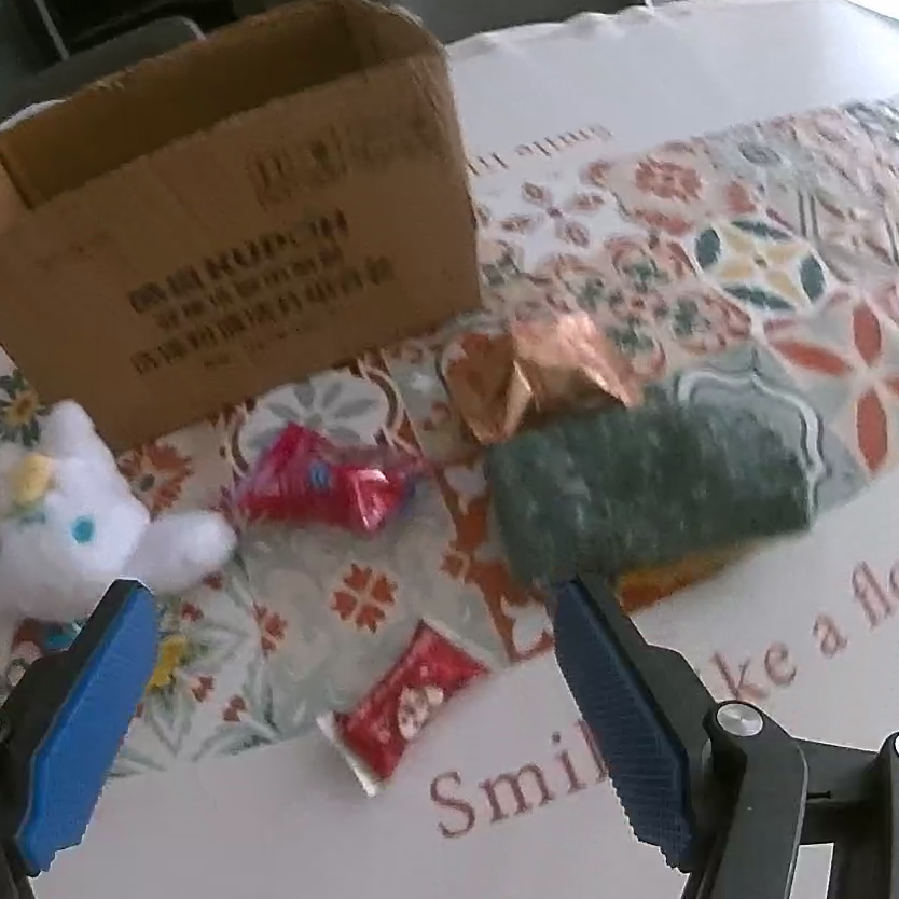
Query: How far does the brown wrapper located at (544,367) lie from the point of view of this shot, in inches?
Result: 11.0
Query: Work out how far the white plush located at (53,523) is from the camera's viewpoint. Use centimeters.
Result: 25.9
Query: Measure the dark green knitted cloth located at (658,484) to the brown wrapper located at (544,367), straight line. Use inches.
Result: 2.8
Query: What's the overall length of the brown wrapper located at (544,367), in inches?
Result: 3.3
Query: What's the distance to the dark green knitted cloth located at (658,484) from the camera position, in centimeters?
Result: 24.1
